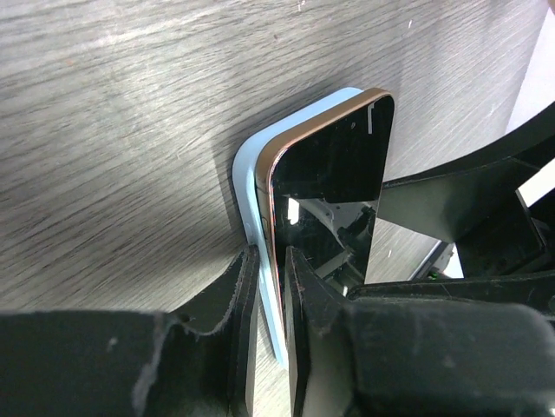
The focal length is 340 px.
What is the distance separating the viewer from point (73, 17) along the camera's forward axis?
3.00 inches

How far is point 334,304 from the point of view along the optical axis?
3.22 inches

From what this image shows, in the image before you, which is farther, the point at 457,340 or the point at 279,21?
the point at 279,21

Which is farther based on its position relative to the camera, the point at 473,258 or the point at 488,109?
the point at 488,109

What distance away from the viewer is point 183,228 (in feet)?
0.405

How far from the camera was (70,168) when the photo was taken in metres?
0.088

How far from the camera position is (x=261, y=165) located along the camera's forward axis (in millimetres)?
119

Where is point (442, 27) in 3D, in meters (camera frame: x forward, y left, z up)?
(0.218, -0.106, 0.118)

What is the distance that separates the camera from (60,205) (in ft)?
0.293

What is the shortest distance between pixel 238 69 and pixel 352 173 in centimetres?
6.6

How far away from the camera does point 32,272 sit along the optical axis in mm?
90

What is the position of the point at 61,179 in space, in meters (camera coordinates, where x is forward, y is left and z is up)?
(0.087, 0.056, 0.008)

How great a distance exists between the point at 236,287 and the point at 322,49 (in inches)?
4.11

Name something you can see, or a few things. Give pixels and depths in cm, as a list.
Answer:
- phone [334, 174]: 14.2 cm

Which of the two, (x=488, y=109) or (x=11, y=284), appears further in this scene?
(x=488, y=109)

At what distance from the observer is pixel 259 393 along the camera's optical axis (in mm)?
224

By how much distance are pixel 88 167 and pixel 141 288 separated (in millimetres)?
49

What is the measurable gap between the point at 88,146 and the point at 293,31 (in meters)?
0.084
